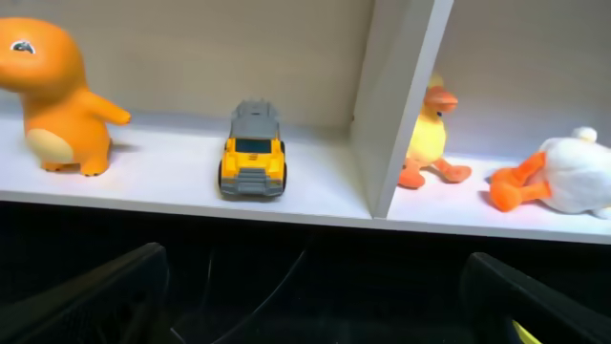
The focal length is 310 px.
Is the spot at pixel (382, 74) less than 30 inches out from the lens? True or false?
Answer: True.
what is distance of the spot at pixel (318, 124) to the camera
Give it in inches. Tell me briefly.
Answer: Estimated at 18.0 inches.
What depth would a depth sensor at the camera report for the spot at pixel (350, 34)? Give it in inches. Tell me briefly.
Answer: Looks like 15.3 inches.
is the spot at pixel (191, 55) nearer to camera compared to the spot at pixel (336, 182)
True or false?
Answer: False.
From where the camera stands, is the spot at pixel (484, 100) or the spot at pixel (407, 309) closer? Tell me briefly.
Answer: The spot at pixel (407, 309) is closest.
